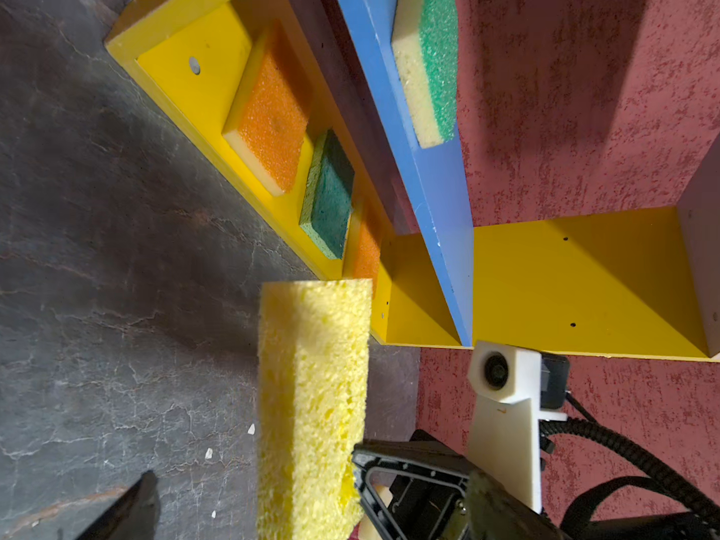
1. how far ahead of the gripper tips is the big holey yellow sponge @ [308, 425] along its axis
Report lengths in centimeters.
2.7 centimeters.
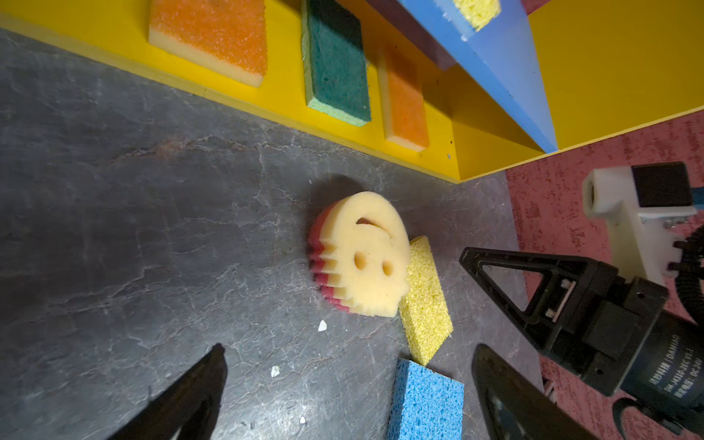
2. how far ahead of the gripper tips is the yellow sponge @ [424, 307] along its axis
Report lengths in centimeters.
15.4 centimeters.
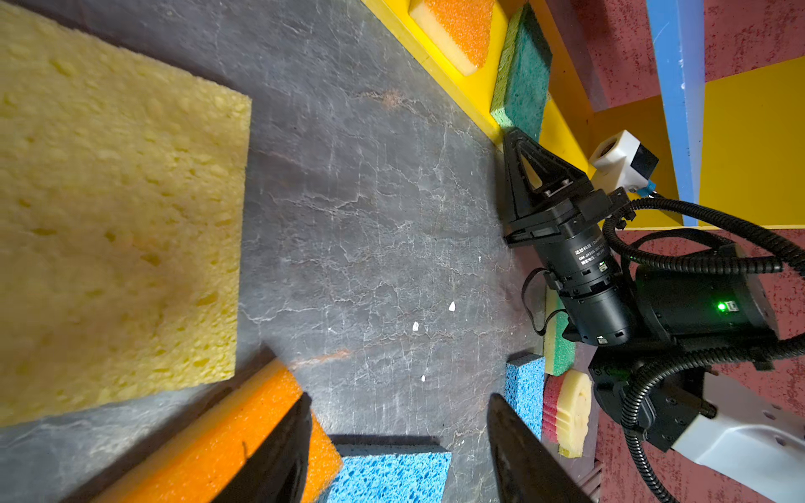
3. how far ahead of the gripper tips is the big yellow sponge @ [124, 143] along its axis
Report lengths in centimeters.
4.7 centimeters.
